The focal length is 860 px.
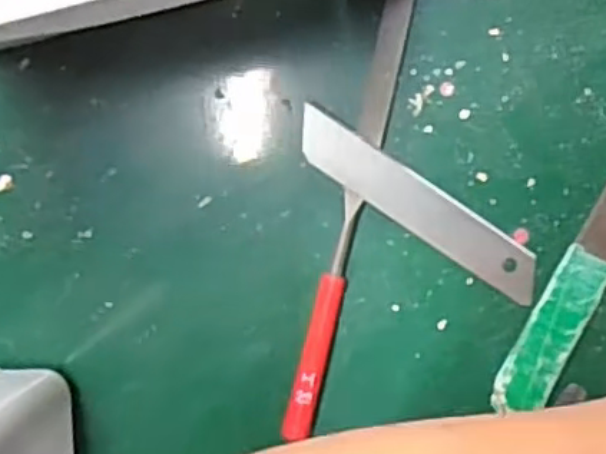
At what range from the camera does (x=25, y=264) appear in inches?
12.77

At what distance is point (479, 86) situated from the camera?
0.299 meters

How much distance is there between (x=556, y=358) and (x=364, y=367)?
70 mm

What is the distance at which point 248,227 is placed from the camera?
315mm

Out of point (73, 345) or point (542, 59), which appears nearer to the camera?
point (542, 59)

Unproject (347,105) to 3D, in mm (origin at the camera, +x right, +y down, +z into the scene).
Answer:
(16, -43, 303)

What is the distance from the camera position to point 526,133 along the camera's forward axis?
300 millimetres

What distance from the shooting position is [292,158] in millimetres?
308

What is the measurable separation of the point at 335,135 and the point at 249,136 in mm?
31

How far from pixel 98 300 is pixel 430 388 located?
12.4 centimetres

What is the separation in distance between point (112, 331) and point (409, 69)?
0.142 m

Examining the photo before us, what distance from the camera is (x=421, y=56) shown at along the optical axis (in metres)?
0.299

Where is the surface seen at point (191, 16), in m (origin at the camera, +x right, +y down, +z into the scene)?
(-0.039, -0.074, 0.310)

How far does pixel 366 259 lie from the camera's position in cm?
31.0

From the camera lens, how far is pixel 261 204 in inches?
12.32

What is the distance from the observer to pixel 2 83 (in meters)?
0.316

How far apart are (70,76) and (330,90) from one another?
0.092m

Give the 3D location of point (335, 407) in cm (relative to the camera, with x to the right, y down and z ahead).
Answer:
(1.3, 6.6, 31.6)

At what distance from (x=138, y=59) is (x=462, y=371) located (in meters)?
0.161
